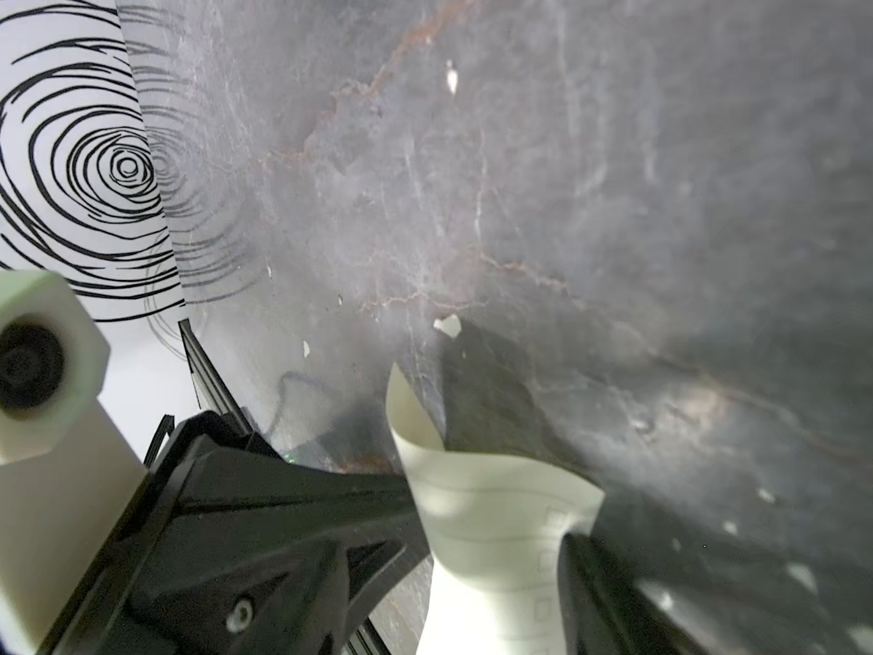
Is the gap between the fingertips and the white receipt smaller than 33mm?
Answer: Yep
